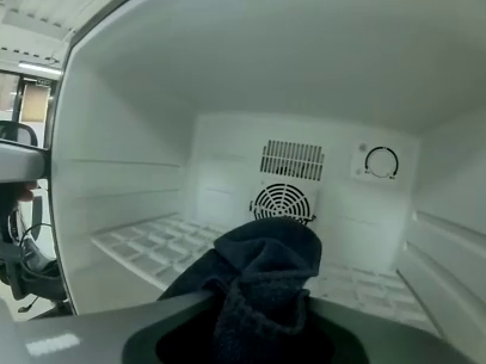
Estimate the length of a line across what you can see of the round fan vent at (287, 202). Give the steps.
Physical span ≈ 7.4 cm
Edges: (256, 200), (308, 204)
Span in pixels = √((308 − 256)² + (204 − 200)²) = 52 px
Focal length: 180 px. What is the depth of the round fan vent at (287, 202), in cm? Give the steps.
Distance from the camera = focal length × physical span ÷ span in pixels = 180 × 7.4 ÷ 52 = 25.6 cm
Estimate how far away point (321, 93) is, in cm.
16.3
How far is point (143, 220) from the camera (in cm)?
23.9
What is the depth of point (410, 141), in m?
0.18
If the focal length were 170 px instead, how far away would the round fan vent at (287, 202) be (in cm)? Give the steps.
Distance from the camera = focal length × physical span ÷ span in pixels = 170 × 7.4 ÷ 52 = 24.2 cm
